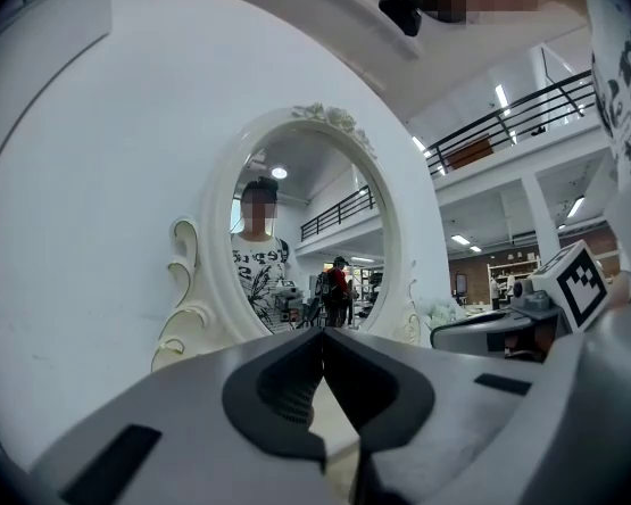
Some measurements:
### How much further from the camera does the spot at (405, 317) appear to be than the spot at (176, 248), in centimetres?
24 centimeters

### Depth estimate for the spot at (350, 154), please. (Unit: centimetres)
50 centimeters

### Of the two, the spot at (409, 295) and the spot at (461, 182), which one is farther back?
The spot at (461, 182)

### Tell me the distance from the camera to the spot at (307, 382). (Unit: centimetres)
9 centimeters

